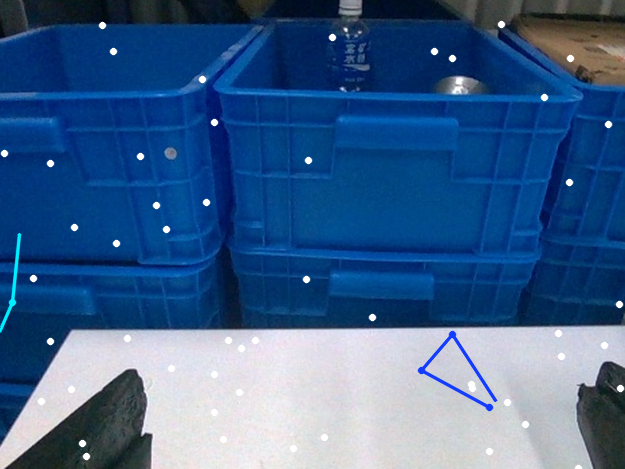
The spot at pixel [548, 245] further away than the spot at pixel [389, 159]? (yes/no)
yes

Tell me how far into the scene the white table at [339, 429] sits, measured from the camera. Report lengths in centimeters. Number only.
40.9

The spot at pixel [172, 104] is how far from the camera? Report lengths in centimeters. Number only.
43.2

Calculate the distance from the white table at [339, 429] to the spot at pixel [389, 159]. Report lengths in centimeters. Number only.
23.3

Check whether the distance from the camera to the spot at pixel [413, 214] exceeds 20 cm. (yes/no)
yes

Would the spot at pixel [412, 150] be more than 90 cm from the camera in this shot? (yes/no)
no

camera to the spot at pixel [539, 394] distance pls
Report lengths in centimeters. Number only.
43.7

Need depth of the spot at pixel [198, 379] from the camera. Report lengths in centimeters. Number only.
45.6

